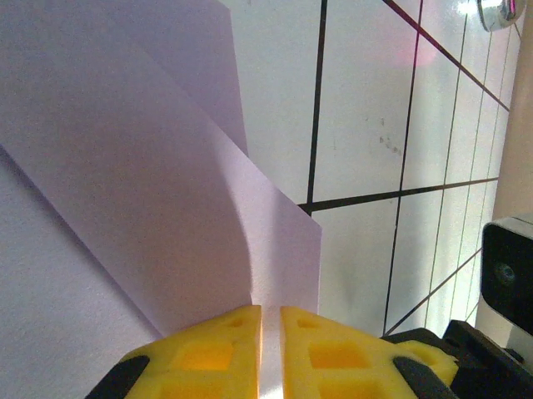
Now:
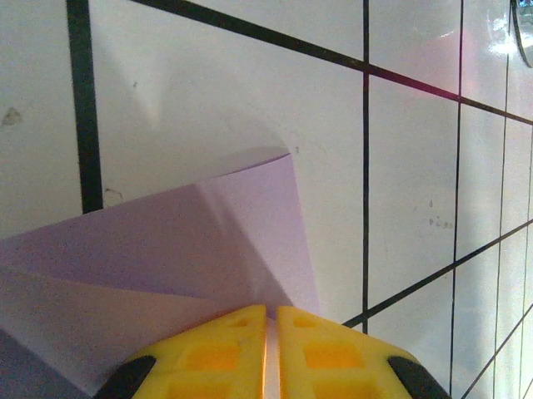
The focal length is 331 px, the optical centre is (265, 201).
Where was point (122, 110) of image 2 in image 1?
out of view
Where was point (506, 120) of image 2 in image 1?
[460, 73]
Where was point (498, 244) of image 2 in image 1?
[442, 191]
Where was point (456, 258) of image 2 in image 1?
[402, 188]
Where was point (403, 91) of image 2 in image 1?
out of view
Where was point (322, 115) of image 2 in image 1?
out of view
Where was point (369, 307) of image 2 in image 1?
[313, 200]
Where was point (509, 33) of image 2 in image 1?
out of view
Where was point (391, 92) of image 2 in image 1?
out of view
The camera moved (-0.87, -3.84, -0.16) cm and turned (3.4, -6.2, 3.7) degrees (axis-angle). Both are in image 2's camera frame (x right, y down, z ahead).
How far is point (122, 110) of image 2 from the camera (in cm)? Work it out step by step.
Same point in image 1: out of view, so can't triangulate
Depth by eye ≈ 6.9 cm
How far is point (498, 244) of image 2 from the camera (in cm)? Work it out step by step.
Same point in image 1: (442, 191)
Lens distortion: small
With the camera's turn undone = (442, 191) rotated by (-3.4, 6.2, -3.7) degrees = (490, 197)
Disparity in y = 197 − 244 = -47 px
Pixels from centre = 197 − 201 = -4 px
Depth = (focal length × move down − pixels from centre × move ahead) / disparity = (331 × (-3.84) − (-4) × (-0.16)) / (-47) = (-1271.04 − 0.64) / (-47) = -1271.68 / (-47) = 27.1 cm
